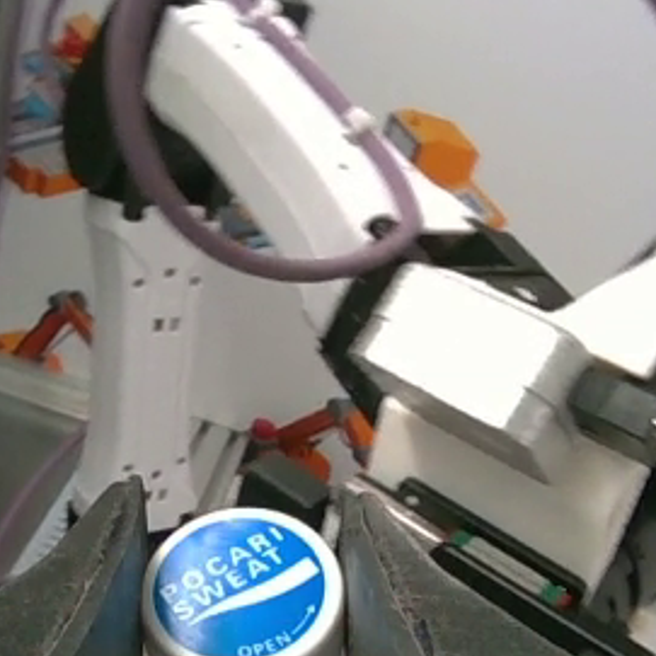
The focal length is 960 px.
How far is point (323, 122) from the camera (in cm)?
38.1
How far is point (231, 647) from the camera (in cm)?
12.1
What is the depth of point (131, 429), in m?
0.537
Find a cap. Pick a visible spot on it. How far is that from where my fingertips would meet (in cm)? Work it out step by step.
Where the fingertips would meet: pixel (250, 511), depth ≈ 14.9 cm
Cap: pixel (243, 587), depth ≈ 12.7 cm
Forward = object depth − fingertip depth = 12.7 − 14.9 = -2.2 cm
Right of the fingertips ≈ -0.1 cm
Down from the fingertips ≈ 0.7 cm
Distance = √(forward² + right² + down²) = √((-2.2)² + (-0.1)² + 0.7²) = 2.3 cm
